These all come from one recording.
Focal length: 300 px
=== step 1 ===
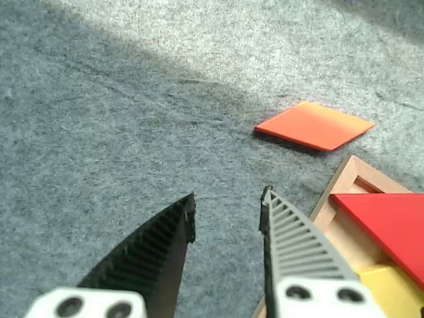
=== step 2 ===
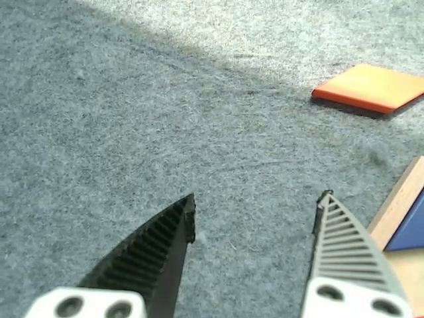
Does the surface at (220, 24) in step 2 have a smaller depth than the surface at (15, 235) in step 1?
no
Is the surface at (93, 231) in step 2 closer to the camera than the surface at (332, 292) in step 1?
no
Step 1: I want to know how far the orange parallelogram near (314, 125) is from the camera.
around 18.2 centimeters
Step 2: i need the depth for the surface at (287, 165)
around 17.8 centimeters
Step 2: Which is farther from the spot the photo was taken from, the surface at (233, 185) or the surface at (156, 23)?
the surface at (156, 23)
